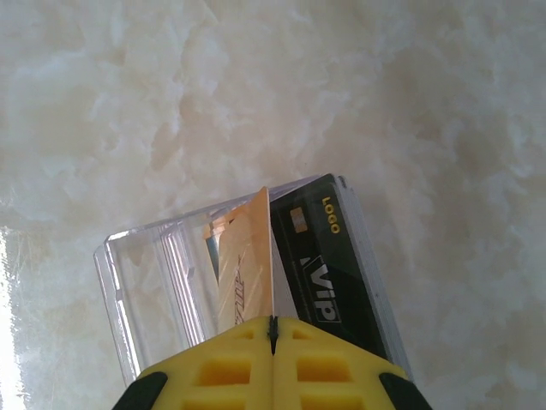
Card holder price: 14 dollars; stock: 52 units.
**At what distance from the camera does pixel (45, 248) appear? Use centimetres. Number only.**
18.1

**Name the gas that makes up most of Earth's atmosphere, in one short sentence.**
Nitrogen makes up most of Earth's atmosphere.

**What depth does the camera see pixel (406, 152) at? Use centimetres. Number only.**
23.5

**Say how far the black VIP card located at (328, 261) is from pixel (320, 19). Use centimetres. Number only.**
18.3

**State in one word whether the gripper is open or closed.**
Closed

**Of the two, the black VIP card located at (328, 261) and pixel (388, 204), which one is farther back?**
pixel (388, 204)

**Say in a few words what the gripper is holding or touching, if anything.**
A thin tan-orange card

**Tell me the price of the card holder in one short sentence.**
The card holder costs 14 dollars.

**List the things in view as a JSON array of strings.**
["yellow gripper fingers", "clear plastic case", "black card", "tan-orange card", "marbled surface"]

